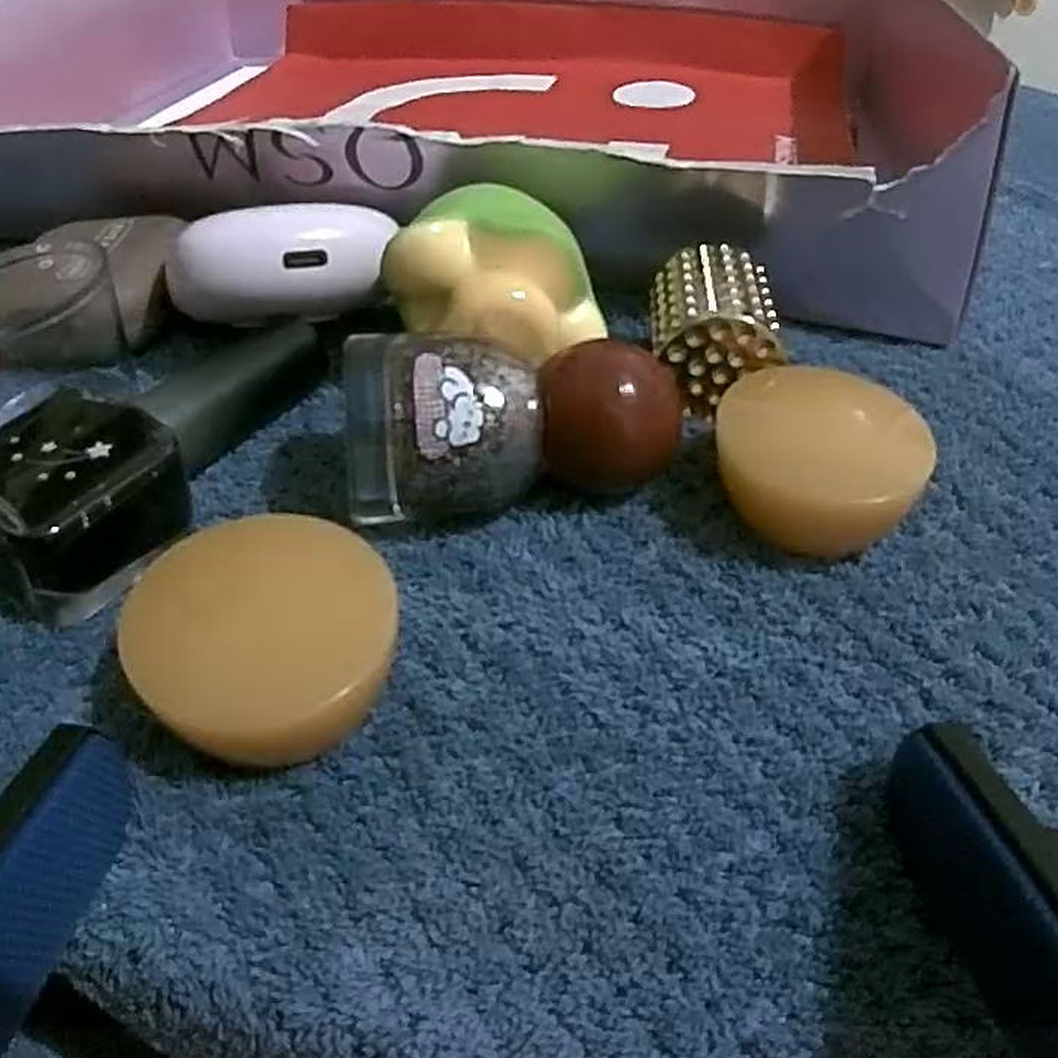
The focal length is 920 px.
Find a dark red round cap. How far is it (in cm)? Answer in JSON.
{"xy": [611, 418], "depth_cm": 14.7}
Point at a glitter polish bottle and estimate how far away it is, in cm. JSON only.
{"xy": [439, 433], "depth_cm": 13.7}
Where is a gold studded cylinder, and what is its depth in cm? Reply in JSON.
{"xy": [722, 321], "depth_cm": 16.1}
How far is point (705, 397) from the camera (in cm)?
17.2
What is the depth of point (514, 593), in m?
0.14
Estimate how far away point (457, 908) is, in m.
0.10
